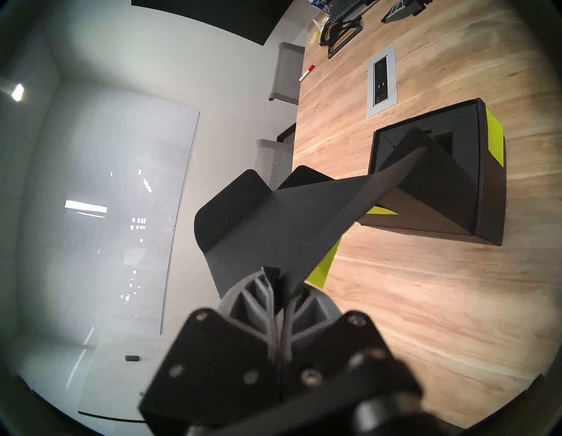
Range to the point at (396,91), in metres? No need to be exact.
0.58 m
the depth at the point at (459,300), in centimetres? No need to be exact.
37 cm
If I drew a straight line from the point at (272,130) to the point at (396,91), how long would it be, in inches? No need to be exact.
101 in
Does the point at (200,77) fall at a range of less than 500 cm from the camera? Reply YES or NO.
YES
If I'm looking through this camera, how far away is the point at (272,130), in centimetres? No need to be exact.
297 cm
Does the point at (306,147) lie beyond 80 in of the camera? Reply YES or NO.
NO
